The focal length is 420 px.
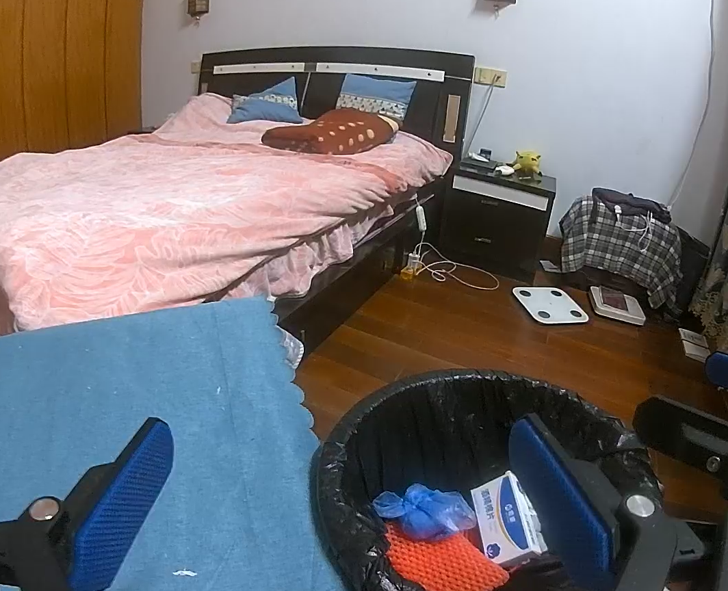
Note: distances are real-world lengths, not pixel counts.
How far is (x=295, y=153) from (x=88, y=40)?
2464mm

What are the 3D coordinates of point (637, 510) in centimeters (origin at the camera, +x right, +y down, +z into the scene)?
(5.8, 4.5, 6.5)

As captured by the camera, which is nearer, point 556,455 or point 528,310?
point 556,455

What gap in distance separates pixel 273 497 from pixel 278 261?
2.537 feet

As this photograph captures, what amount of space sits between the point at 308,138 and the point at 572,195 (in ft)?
4.41

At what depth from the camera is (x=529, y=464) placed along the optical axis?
9.9cm

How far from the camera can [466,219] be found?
1.89 metres

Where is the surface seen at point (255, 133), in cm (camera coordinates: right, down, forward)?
(-53.0, -80.5, 192.2)

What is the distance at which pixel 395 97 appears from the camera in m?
1.98

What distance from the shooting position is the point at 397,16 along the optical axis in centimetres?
194.9

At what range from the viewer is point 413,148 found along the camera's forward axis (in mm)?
1898

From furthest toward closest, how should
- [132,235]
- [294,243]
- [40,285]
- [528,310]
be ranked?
1. [528,310]
2. [294,243]
3. [132,235]
4. [40,285]

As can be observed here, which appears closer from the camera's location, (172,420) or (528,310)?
(172,420)

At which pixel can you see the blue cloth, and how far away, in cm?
(81,448), 33.5 cm

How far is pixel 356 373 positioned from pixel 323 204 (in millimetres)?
508

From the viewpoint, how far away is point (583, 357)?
1403mm

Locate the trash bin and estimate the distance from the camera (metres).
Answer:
(485,524), 0.401 metres

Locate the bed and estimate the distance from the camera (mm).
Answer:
(177, 222), 850 mm

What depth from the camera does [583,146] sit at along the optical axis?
181.8 cm

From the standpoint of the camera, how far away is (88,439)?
34.7 cm
